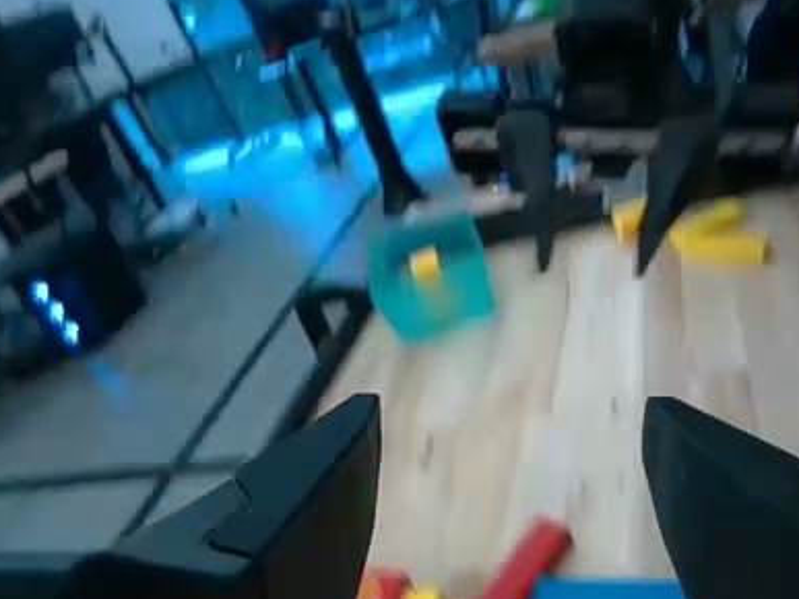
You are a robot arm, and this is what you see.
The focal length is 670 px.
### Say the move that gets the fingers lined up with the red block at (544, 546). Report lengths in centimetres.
Right: 4.5 cm, down: 22.9 cm.

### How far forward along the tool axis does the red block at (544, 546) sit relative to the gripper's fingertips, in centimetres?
About 25.2 cm.

